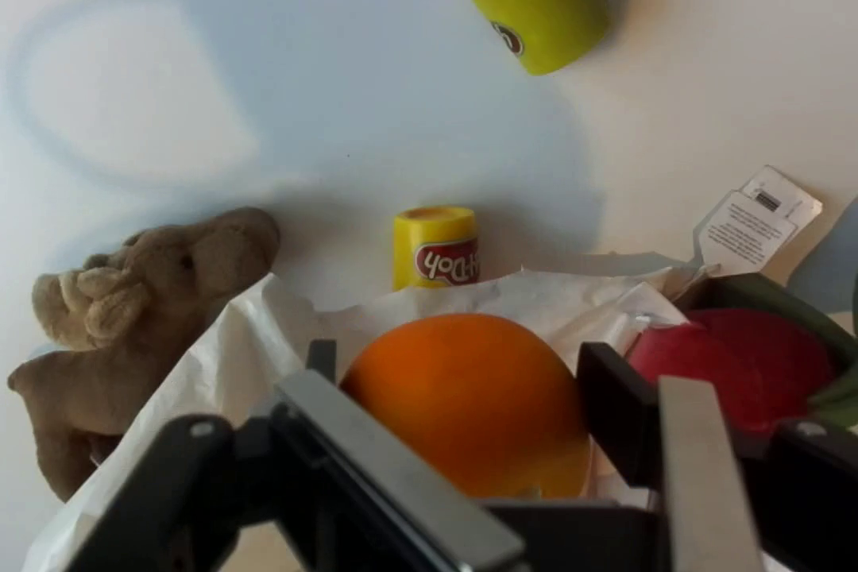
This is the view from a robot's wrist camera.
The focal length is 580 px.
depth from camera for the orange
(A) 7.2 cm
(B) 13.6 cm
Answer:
(B)
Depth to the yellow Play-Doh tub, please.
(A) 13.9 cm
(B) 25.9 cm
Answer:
(B)
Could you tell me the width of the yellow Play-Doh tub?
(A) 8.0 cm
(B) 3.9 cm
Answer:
(B)
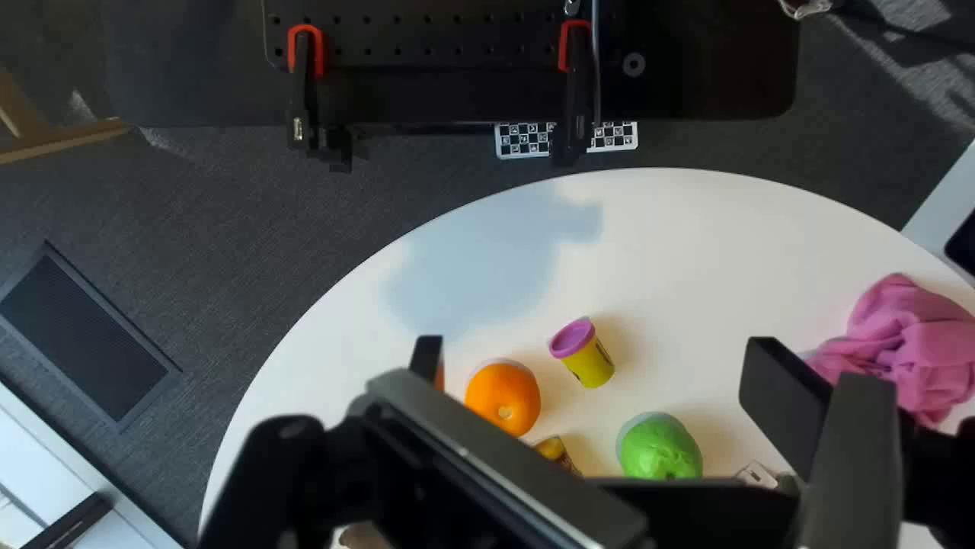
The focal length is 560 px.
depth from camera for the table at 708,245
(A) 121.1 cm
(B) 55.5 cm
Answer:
(B)
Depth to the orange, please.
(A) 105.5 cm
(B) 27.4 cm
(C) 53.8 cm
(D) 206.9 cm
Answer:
(C)
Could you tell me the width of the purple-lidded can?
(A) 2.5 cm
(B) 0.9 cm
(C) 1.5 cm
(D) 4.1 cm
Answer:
(D)
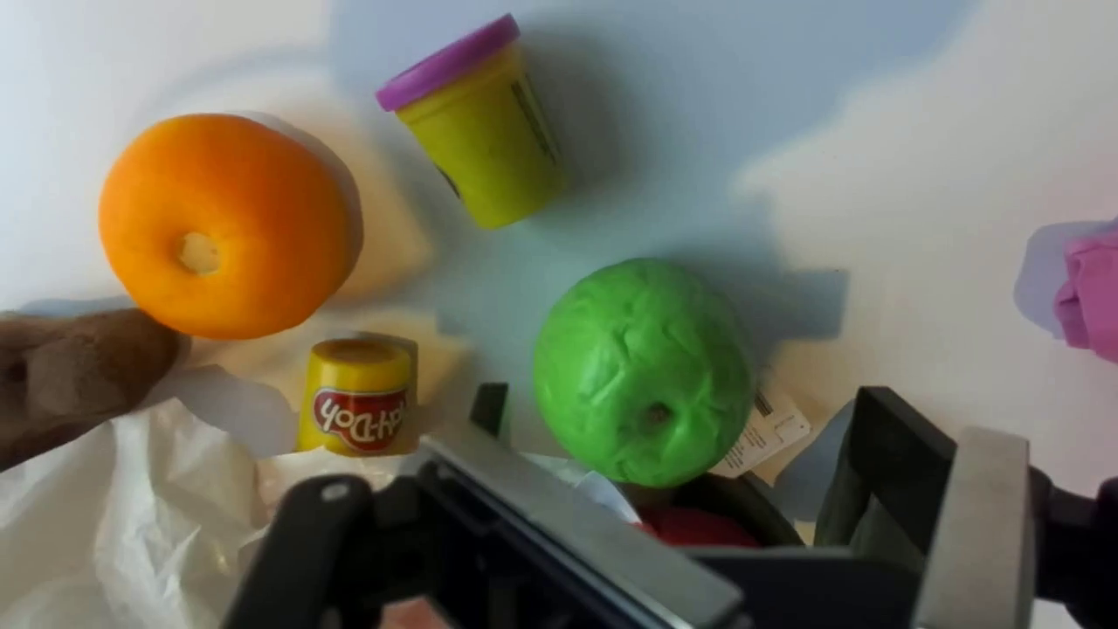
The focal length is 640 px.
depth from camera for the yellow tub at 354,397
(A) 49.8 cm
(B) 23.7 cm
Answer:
(B)
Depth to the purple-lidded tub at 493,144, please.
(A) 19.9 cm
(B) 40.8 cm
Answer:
(A)
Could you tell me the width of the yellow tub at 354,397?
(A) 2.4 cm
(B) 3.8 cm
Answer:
(B)
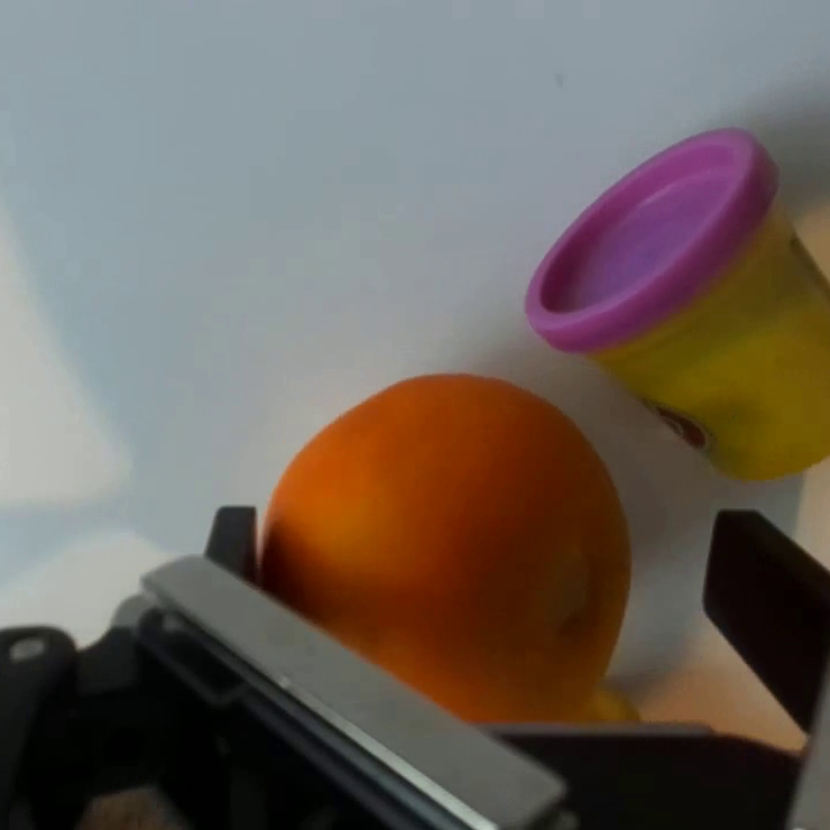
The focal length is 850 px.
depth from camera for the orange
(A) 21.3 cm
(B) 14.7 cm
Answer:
(B)
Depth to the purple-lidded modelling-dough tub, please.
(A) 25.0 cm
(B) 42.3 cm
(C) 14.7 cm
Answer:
(C)
